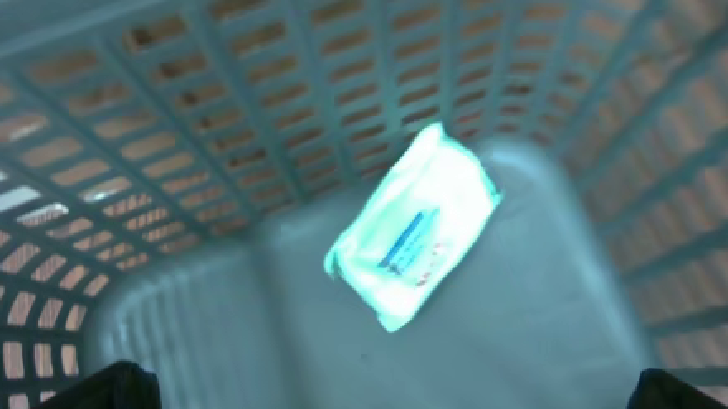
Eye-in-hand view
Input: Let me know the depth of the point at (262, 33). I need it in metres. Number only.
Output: 0.226
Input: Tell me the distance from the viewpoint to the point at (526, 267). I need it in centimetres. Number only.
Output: 37.0
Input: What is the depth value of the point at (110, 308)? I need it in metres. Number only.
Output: 0.383
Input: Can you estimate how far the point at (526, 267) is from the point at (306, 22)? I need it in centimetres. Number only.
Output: 23.2
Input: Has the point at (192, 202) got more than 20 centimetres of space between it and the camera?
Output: Yes
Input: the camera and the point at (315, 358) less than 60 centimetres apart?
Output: Yes
